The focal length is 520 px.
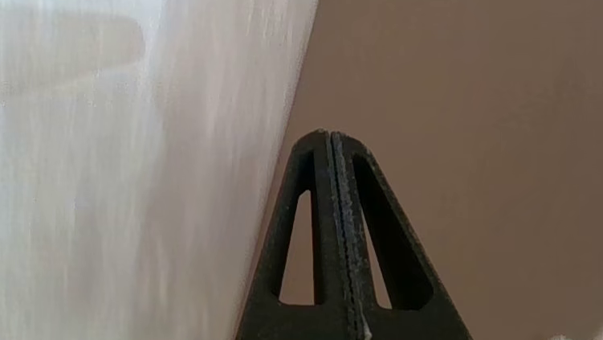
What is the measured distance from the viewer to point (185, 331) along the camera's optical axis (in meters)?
0.254

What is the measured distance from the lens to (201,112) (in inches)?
7.47

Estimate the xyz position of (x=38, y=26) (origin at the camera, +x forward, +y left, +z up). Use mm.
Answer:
(136, 70, 38)

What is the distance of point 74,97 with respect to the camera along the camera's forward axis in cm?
15.3

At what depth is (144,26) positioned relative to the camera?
158 millimetres

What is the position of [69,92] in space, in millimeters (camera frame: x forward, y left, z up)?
(152, 69, 23)

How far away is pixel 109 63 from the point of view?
15.5 centimetres

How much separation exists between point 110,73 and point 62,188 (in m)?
0.042

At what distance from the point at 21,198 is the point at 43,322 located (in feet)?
0.199

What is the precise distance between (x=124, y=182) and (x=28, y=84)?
51mm

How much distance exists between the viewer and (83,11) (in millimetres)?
143

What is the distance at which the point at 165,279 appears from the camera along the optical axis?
0.737 feet

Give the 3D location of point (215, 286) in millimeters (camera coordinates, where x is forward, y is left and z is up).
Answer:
(250, 42, -56)

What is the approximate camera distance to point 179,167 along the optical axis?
196 mm

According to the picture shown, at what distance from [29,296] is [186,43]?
0.349 feet

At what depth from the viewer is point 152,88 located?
0.170 meters
